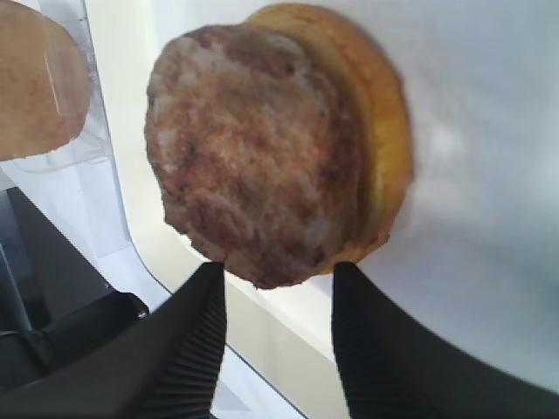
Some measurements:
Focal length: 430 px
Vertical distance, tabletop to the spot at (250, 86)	4 centimeters
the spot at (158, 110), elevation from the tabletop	4 centimeters
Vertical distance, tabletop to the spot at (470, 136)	0 centimeters
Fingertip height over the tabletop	5 centimeters
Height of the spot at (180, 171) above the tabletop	4 centimeters
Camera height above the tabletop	11 centimeters
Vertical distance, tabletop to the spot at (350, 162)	3 centimeters
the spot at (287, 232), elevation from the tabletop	4 centimeters
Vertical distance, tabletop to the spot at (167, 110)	4 centimeters
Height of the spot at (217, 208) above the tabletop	4 centimeters
